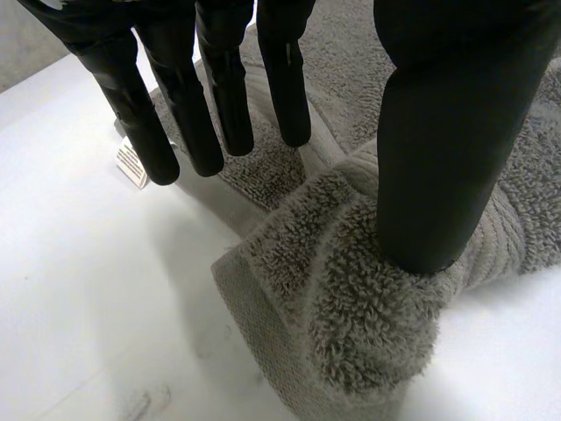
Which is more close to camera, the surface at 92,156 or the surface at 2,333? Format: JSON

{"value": "surface at 2,333"}

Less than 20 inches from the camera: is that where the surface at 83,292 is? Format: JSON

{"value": true}

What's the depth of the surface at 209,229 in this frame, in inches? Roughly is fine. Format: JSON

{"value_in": 8}

